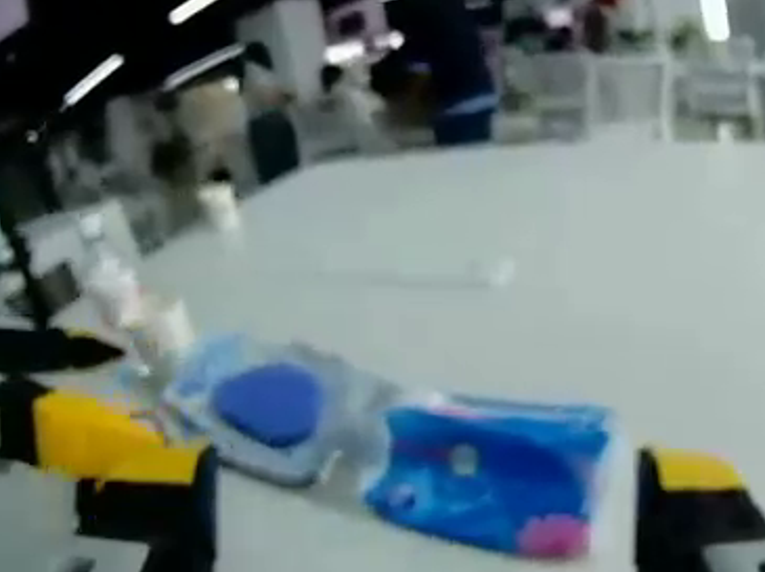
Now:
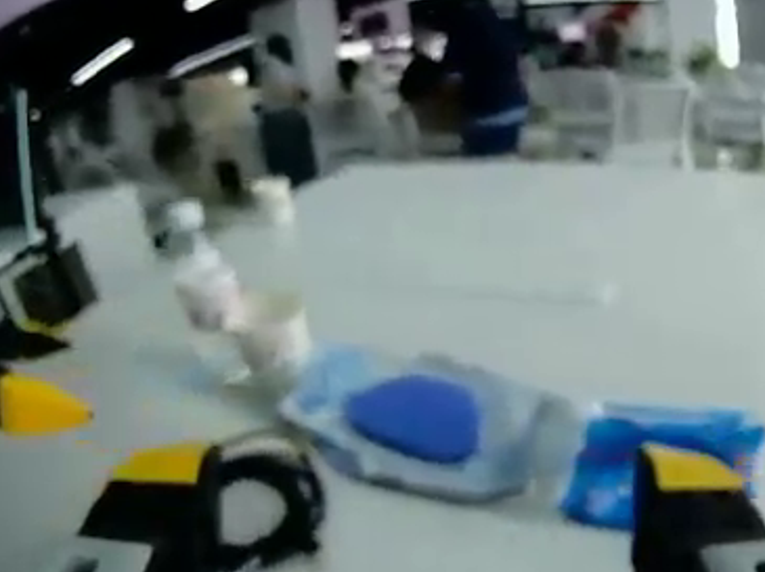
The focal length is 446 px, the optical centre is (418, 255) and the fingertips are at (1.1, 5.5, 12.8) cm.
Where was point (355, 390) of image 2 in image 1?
[226, 378]
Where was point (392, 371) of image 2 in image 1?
[260, 359]
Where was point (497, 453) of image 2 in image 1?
[327, 440]
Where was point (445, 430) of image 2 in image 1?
[290, 417]
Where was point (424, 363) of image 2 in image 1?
[292, 351]
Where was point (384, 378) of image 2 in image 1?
[252, 366]
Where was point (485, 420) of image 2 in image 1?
[326, 408]
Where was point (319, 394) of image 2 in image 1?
[197, 383]
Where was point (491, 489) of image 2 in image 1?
[305, 474]
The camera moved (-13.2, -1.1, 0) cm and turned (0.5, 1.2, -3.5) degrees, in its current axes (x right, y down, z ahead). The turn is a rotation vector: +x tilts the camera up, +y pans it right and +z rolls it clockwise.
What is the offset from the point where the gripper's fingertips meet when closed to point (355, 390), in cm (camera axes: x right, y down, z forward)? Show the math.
In image 1: (226, 378)
Lens distortion: too large to triangulate
Depth by eye ≈ 36.1 cm
Right of the camera ≈ -5.3 cm
Down from the camera ≈ 11.4 cm
Offset = (right, down, depth) − fingertips = (-5.3, 11.4, 36.1) − (1.1, 5.5, 12.8) = (-6.4, 5.9, 23.3) cm
If I closed now, would that point be between the fingertips? no
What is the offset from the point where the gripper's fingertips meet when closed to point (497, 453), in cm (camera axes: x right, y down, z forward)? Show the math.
In image 1: (327, 440)
Lens distortion: too large to triangulate
Depth by eye ≈ 28.3 cm
Right of the camera ≈ 5.5 cm
Down from the camera ≈ 13.7 cm
Offset = (right, down, depth) − fingertips = (5.5, 13.7, 28.3) − (1.1, 5.5, 12.8) = (4.4, 8.2, 15.5) cm
If I closed now, would that point be between the fingertips? no
